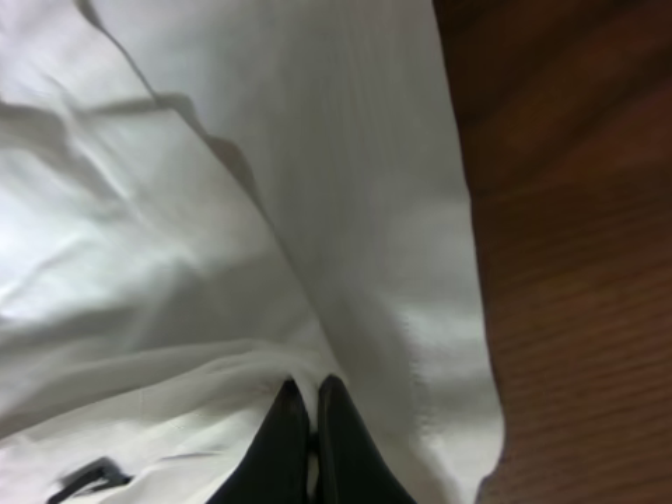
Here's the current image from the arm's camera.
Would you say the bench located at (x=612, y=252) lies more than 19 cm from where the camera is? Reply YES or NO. NO
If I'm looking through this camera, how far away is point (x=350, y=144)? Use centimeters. 12.6 cm
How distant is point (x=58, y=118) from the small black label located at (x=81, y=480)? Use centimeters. 11.1 cm
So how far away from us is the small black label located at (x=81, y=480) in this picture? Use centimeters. 13.9 cm
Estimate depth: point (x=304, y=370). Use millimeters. 135 mm
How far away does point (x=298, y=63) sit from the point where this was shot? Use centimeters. 12.2 cm
